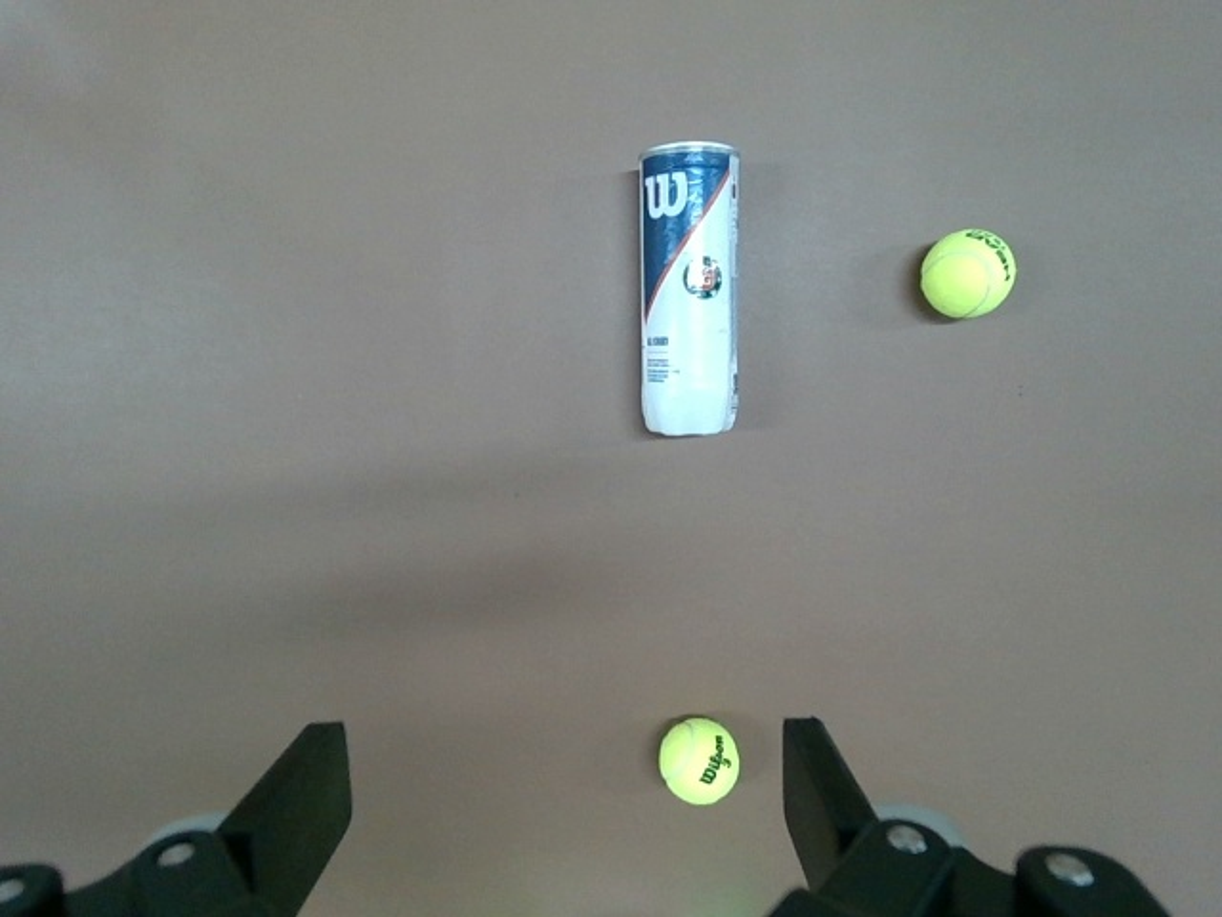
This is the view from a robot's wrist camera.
Question: If you measured the can seen at [690, 180] with a tape, what would you get along its longest side?
a: 62 mm
b: 209 mm
c: 114 mm
Answer: b

Question: Let me check the distance from the can seen at [690, 180] to the tennis ball seen at [969, 272].
a: 468 mm
b: 219 mm
c: 999 mm
d: 103 mm
Answer: b

Question: I'm curious how wide the can seen at [690, 180] is.
a: 286 mm
b: 69 mm
c: 141 mm
Answer: b

Question: The can seen at [690, 180] is how far from the camera?
a: 525 mm
b: 1089 mm
c: 756 mm
Answer: a

